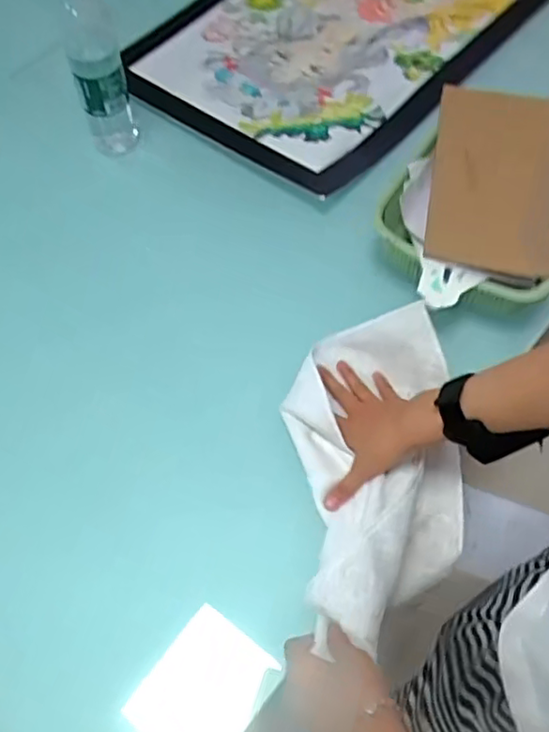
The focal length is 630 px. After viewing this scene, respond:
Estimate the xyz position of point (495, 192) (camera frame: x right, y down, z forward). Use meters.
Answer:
(0.307, -0.238, 0.912)

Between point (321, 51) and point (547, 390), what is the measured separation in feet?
2.739

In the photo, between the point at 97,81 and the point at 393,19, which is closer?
the point at 97,81

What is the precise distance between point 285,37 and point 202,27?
0.144m

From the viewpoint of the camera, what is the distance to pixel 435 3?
49.11 inches

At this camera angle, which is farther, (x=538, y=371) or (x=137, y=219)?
(x=137, y=219)

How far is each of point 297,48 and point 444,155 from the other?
0.380m

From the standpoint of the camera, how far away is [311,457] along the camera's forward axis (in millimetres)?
673

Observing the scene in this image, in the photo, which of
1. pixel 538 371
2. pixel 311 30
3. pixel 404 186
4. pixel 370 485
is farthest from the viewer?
pixel 311 30

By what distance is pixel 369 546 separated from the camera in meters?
0.528

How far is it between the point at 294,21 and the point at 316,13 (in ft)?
0.138

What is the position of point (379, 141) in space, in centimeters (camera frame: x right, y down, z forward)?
(15.1, -32.3, 94.8)

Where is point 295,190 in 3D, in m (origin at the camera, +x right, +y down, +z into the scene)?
(0.027, -0.233, 0.864)

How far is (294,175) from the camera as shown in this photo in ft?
2.926

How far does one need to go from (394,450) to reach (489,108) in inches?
20.52

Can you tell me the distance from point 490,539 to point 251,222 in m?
0.815

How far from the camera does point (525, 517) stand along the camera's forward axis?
126.8 cm

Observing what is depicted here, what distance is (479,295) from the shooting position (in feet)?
2.377

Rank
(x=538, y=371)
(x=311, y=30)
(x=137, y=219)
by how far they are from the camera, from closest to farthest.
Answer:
1. (x=538, y=371)
2. (x=137, y=219)
3. (x=311, y=30)

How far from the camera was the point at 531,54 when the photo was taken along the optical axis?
1.253 meters

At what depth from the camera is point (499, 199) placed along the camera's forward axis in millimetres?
918

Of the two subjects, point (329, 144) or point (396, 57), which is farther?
point (396, 57)

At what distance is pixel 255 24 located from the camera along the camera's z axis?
1.140 m
